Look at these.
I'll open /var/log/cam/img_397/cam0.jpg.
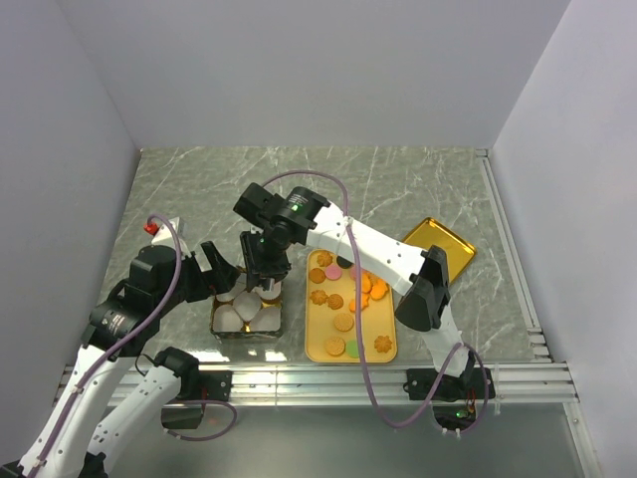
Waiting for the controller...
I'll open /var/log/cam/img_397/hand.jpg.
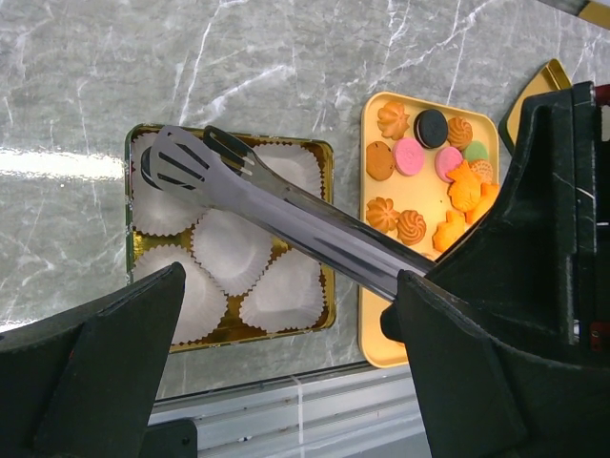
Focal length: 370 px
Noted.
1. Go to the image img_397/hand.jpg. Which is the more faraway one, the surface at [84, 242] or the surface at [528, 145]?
the surface at [84, 242]
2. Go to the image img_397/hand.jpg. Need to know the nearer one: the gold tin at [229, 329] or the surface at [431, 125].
the gold tin at [229, 329]
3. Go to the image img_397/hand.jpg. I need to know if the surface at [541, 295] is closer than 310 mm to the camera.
yes
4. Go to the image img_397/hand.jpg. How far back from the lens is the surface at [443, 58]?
473 mm
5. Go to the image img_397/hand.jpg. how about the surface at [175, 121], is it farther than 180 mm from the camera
yes
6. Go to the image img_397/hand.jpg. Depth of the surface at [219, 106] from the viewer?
344 mm
